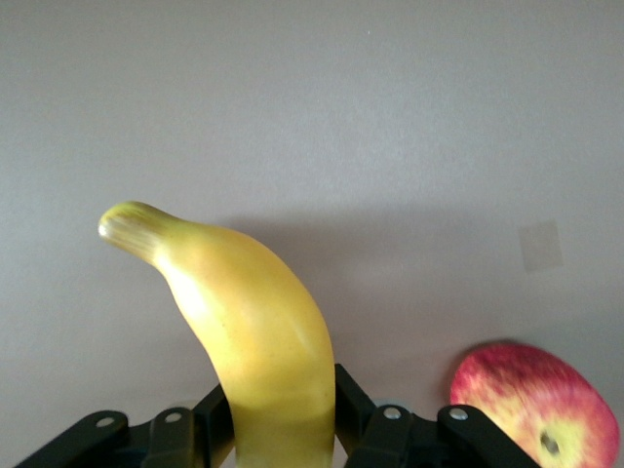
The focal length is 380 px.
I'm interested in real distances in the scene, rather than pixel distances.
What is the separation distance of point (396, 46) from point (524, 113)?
84 millimetres

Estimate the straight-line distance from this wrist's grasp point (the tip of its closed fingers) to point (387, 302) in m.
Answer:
0.088

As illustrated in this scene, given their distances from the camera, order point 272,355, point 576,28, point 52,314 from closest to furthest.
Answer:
1. point 272,355
2. point 576,28
3. point 52,314

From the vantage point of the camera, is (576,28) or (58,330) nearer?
(576,28)

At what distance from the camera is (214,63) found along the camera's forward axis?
217 millimetres

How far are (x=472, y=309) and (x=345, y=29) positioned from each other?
181 millimetres

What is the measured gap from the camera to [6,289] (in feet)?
0.759

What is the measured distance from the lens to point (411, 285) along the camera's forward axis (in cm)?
22.9

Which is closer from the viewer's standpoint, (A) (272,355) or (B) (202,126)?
(A) (272,355)

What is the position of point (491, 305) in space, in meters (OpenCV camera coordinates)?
(0.108, 0.041, 0.229)

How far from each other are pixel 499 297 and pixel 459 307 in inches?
0.98

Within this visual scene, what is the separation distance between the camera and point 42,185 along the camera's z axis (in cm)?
22.5

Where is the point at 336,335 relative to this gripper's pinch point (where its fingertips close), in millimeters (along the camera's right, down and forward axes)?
(24, -2, 68)

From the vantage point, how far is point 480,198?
0.223 metres

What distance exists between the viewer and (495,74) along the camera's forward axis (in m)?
0.215

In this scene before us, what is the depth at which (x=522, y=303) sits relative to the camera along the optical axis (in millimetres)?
229

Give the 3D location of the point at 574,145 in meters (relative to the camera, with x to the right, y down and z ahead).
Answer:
(0.152, -0.054, 0.219)

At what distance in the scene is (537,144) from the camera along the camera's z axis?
0.219 meters

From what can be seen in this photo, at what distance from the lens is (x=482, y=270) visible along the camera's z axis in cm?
22.7

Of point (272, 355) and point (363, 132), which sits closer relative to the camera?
point (272, 355)

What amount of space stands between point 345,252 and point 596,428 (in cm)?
14.9

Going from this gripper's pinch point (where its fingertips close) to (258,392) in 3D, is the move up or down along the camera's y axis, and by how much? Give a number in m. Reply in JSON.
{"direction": "up", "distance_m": 0.018}

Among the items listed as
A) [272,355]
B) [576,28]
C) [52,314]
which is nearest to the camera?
[272,355]

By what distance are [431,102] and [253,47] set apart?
10.7 centimetres

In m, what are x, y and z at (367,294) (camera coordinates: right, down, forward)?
(0.032, 0.034, 0.230)

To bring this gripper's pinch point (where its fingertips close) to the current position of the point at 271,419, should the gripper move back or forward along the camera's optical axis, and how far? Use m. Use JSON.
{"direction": "back", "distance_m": 0.055}

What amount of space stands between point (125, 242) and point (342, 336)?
149 millimetres
